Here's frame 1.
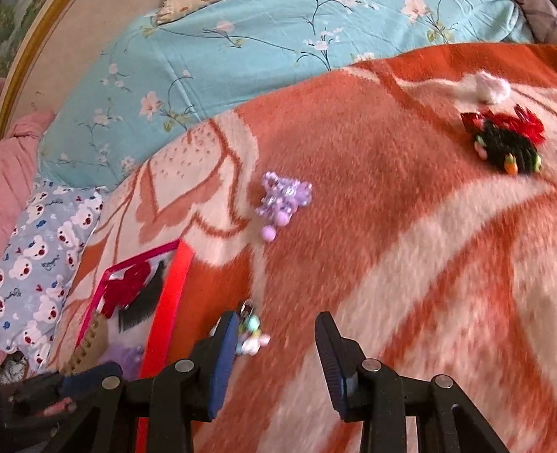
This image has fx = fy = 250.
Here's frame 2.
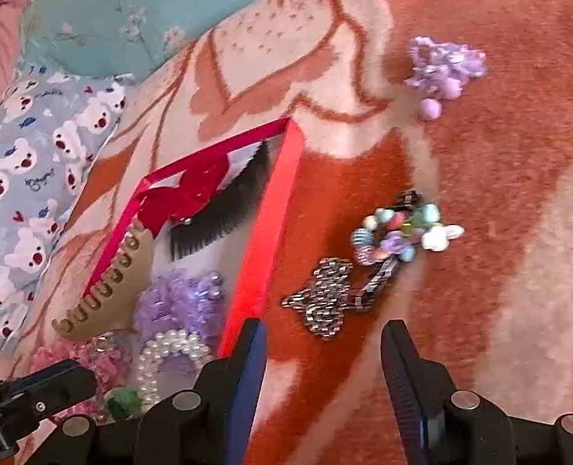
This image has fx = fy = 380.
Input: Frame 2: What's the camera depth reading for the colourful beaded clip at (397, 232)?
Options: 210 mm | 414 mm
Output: 210 mm
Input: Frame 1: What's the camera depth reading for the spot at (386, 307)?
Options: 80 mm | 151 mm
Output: 151 mm
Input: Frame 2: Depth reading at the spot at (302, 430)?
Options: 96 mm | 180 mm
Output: 180 mm
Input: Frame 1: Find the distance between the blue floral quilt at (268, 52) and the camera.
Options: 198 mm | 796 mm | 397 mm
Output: 397 mm
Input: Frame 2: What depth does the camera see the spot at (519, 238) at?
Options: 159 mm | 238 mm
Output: 159 mm
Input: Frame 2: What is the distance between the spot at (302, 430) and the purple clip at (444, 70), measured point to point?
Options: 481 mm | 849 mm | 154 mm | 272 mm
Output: 272 mm
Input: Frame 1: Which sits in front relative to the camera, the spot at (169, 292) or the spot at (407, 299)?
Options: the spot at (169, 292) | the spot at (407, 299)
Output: the spot at (407, 299)
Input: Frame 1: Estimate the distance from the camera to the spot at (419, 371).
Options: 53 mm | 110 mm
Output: 110 mm
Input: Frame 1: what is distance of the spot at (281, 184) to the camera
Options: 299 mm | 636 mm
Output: 299 mm
